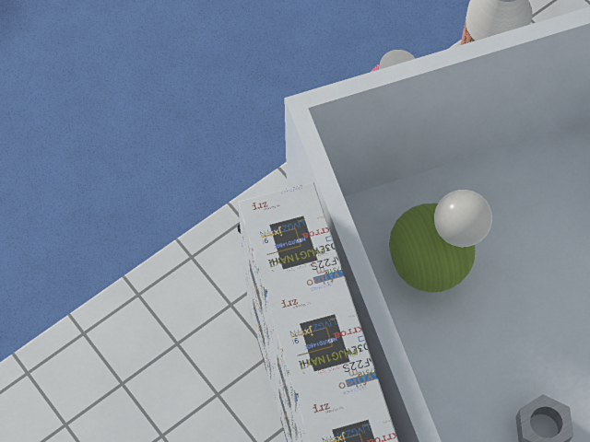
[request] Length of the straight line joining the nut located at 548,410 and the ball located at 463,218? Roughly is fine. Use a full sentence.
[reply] The distance separating the nut located at 548,410 and the ball located at 463,218 is roughly 0.17 meters.
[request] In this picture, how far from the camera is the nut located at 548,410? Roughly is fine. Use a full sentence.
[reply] In this image, the depth of the nut located at 548,410 is roughly 1.01 meters.
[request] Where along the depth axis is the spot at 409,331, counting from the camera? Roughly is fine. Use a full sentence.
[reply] Relative to the camera, the spot at 409,331 sits at a depth of 1.05 meters.
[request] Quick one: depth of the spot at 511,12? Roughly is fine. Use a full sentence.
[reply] The camera's distance to the spot at 511,12 comes out to 1.03 meters.
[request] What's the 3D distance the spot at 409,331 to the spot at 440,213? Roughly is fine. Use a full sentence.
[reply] Measured point to point, the spot at 409,331 and the spot at 440,213 are 0.12 meters apart.
